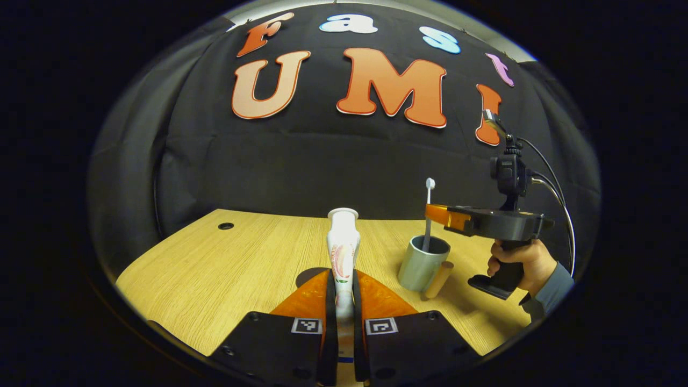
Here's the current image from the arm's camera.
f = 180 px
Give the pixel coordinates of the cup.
[422, 266]
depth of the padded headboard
I can't see the padded headboard here.
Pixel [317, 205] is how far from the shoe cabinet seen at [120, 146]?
I don't see the shoe cabinet anywhere in the frame.
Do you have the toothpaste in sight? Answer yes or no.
Yes.
